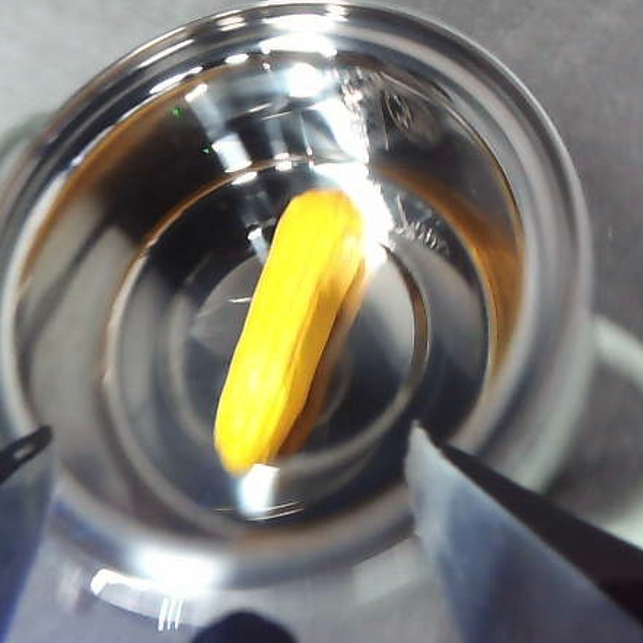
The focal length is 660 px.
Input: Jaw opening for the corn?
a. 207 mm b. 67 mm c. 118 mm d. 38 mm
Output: d
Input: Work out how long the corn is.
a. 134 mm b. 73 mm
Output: a
